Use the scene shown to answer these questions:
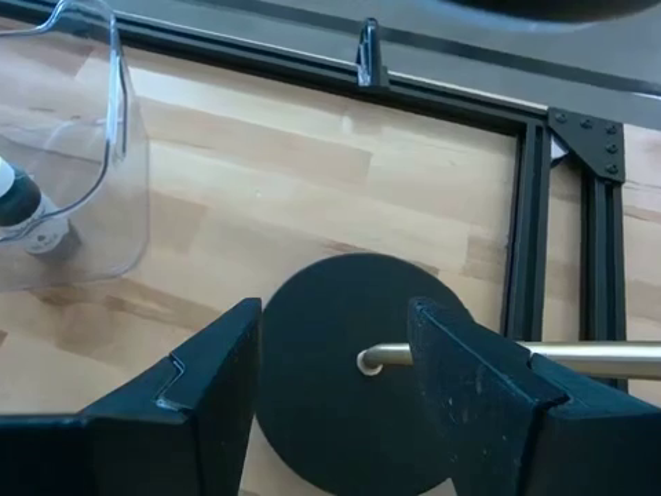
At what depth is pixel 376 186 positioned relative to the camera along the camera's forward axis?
367 millimetres

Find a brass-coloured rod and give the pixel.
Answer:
(580, 360)

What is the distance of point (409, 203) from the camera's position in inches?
14.30

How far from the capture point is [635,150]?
0.402 meters

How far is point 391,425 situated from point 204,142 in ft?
0.858

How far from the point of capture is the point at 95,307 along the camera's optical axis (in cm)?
30.5

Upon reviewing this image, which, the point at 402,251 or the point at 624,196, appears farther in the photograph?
the point at 624,196

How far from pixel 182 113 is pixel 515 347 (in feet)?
1.209

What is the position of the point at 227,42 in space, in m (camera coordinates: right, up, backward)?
(-0.095, 0.189, -0.406)

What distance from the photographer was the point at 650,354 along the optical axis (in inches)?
5.37

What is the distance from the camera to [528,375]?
7.0 cm

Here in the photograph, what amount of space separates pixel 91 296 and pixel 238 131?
177 millimetres

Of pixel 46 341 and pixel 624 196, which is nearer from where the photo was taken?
pixel 46 341

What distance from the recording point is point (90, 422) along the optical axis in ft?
0.110

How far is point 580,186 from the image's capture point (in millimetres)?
382

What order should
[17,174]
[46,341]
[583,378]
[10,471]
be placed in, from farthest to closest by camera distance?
1. [46,341]
2. [17,174]
3. [583,378]
4. [10,471]

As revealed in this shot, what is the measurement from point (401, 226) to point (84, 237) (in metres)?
0.241

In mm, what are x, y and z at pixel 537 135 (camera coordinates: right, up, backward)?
(175, 95, -391)
